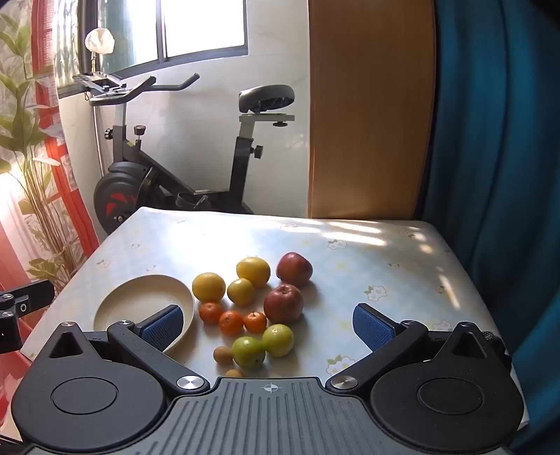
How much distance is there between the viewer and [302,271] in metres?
0.454

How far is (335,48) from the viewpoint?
0.454m

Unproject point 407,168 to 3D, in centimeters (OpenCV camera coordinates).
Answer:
(36.7, -20.6, 60.3)

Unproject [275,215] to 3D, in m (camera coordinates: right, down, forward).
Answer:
(0.032, -0.167, 1.443)

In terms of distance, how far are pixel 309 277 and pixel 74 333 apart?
42.5 cm

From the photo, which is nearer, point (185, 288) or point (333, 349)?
point (333, 349)

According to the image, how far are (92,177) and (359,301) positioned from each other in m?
1.476

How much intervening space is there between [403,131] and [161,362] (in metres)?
0.684

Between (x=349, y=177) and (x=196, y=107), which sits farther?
(x=196, y=107)

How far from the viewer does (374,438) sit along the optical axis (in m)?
0.038

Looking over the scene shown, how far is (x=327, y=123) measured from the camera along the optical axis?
57.1 cm

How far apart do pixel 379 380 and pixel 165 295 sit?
0.474 metres

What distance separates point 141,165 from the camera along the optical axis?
103.7 centimetres

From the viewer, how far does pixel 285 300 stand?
1.294 feet

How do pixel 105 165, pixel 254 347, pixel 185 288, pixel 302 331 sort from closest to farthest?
pixel 254 347
pixel 302 331
pixel 185 288
pixel 105 165

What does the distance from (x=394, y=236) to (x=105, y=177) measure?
1.243 m

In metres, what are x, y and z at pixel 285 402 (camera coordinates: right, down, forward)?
(0.004, 0.036, 0.052)

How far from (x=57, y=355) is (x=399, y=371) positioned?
4.18 inches

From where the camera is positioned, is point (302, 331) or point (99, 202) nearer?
point (302, 331)

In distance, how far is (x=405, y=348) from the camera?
0.231 feet

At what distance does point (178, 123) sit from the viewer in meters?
1.186

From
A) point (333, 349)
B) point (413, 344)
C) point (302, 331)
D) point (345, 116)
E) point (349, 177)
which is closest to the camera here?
point (413, 344)

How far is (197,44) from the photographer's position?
105.4 cm
